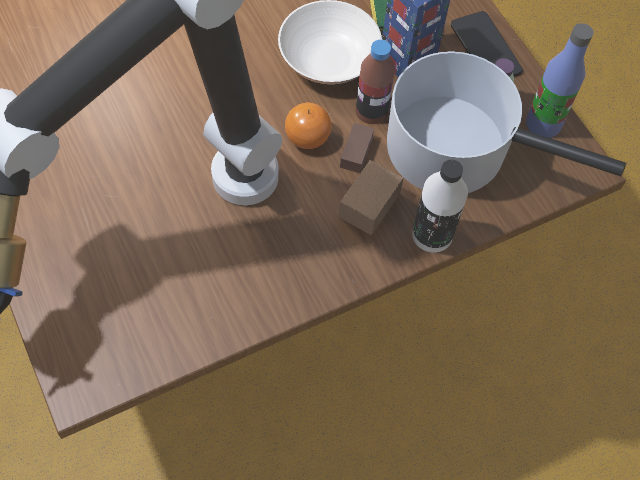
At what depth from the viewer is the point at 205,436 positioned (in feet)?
6.665

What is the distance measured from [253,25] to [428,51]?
1.030ft

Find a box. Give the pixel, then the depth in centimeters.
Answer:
(370,197), 143.1 centimeters

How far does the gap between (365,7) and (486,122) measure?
31.5cm

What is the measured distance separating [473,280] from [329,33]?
0.832 meters

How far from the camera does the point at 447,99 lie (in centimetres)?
157.8

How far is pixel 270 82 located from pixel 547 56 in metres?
1.225

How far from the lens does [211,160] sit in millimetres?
1509

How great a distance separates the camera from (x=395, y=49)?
155.6 centimetres

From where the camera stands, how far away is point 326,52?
5.300 ft

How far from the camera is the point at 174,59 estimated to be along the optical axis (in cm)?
160.1

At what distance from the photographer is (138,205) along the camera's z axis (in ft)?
4.806

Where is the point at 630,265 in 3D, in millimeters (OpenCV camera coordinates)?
(751, 62, 2267)

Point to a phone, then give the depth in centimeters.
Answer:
(483, 39), 163.7 centimeters

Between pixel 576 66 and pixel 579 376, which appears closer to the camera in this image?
pixel 576 66

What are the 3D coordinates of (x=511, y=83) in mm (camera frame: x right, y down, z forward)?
(298, -244, 1461)

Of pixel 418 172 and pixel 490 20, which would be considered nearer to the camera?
pixel 418 172

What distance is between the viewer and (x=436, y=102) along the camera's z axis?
1.575 meters

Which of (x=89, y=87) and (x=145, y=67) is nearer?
(x=89, y=87)
